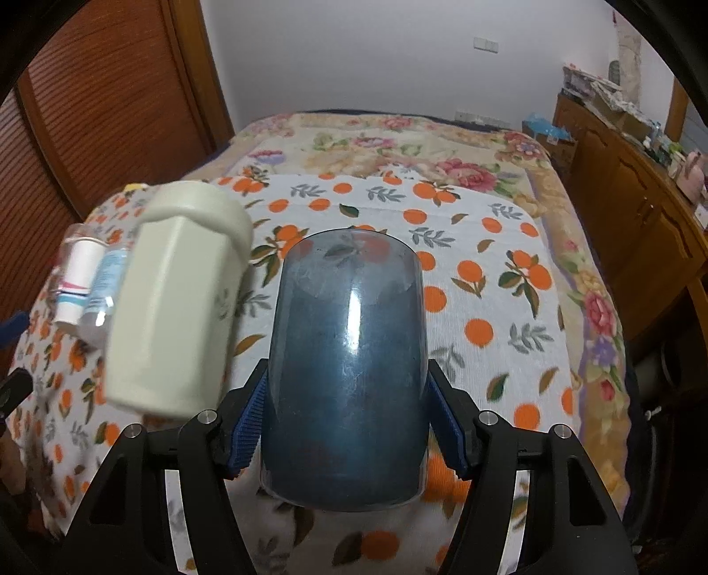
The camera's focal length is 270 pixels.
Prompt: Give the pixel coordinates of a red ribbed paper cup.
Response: I can't tell, because I don't see any red ribbed paper cup.

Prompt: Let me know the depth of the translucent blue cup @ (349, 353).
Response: Roughly 8.5 centimetres.

